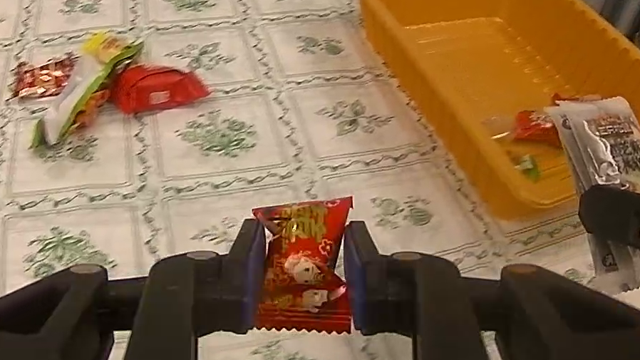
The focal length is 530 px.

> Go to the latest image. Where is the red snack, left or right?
left
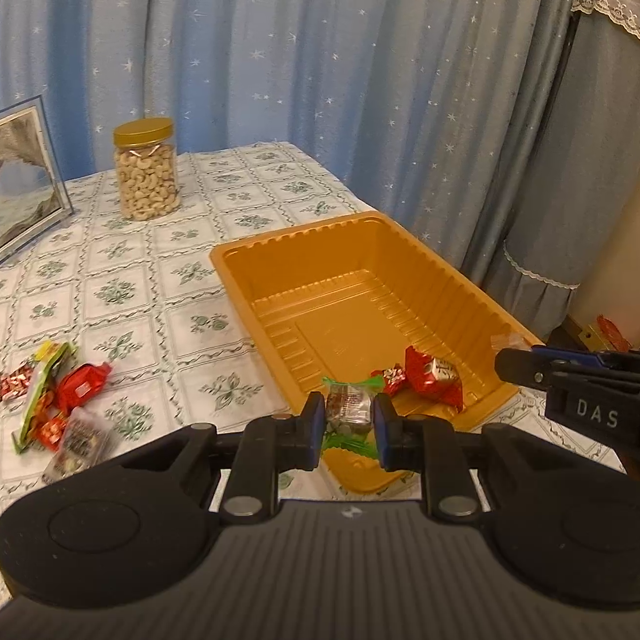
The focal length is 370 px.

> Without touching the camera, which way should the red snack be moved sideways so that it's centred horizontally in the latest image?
left
